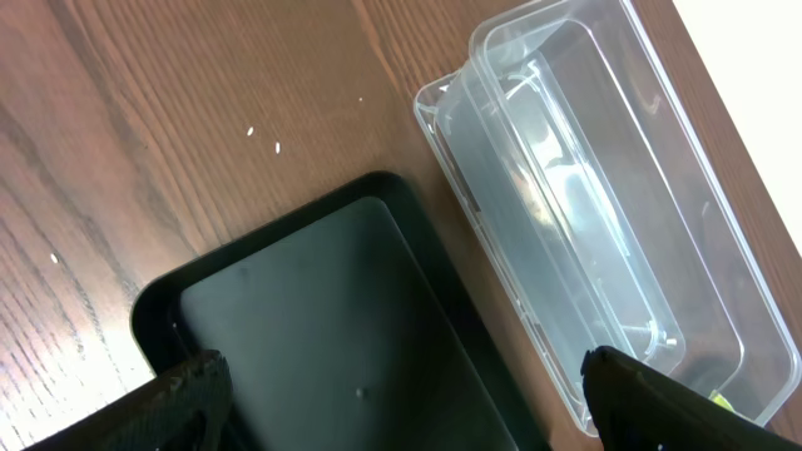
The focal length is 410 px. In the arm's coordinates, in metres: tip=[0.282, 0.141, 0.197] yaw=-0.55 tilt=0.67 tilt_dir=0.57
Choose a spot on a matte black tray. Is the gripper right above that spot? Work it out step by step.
Matte black tray: at (325, 312)
Where the gripper would land: (306, 310)
Offset right in the image ≈ 0.013 m
Offset up in the image ≈ -0.002 m
Image right, in the arm's axes = (cos(yaw), sin(yaw)) = (cos(-0.55), sin(-0.55)) = (0.853, -0.523)
Image up, in the arm's axes = (-sin(yaw), cos(yaw)) = (0.523, 0.853)
Move = offset right × image right + offset up × image up = 0.013 × (0.853, -0.523) + (-0.002) × (0.523, 0.853) = (0.010, -0.009) m
New position = tip + move = (0.282, 0.141) + (0.010, -0.009) = (0.292, 0.132) m
Length of the move = √(0.010² + (-0.009)²) = 0.013 m
Lined up (within 0.02 m)? 0.013 < 0.02, so yes
